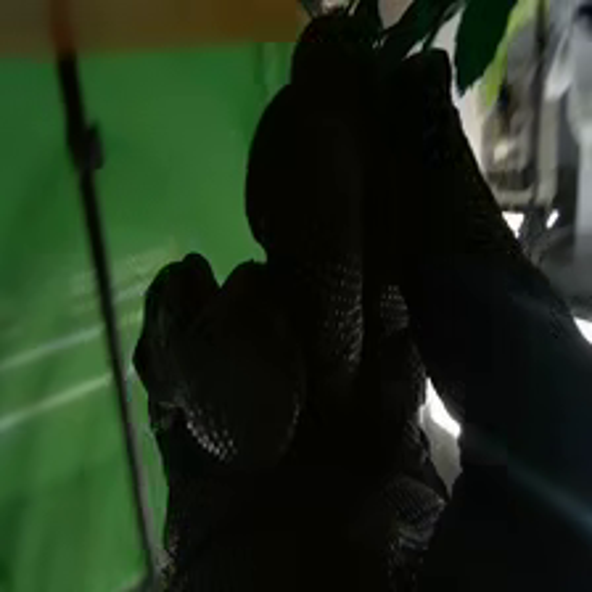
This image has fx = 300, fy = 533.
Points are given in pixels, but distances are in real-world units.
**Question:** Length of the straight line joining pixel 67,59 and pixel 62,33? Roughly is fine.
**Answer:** About 4 centimetres apart.

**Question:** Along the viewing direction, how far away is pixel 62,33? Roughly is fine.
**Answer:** The camera is 30 centimetres from pixel 62,33.

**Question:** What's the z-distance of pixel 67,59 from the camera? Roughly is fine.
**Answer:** 34 centimetres or so.

